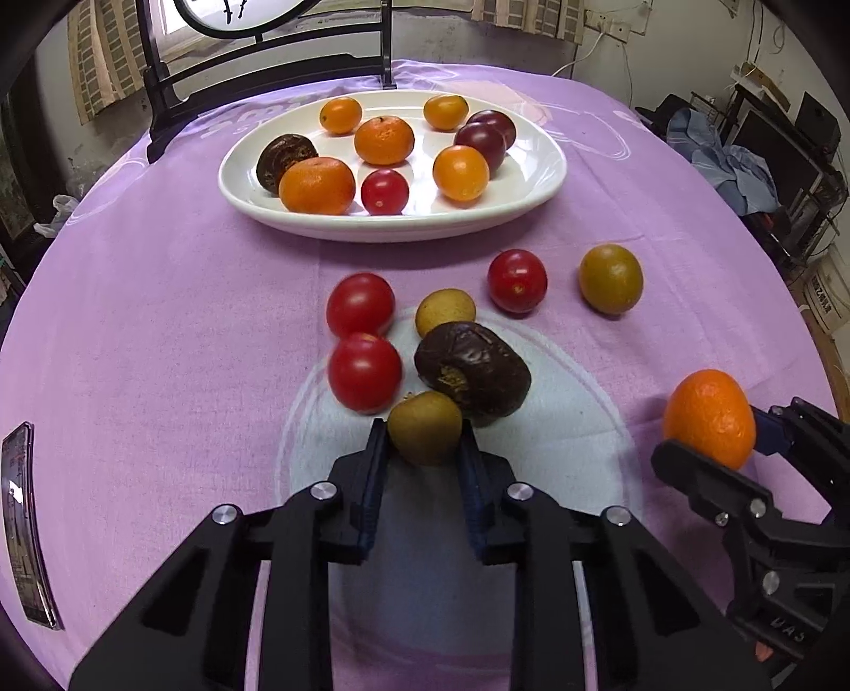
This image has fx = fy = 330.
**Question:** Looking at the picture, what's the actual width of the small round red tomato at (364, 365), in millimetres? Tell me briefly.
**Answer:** Around 28 mm across.

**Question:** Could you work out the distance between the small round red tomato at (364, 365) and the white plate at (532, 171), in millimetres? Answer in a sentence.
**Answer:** My estimate is 199 mm.

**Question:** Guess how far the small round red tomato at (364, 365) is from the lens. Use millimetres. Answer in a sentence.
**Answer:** It's about 116 mm away.

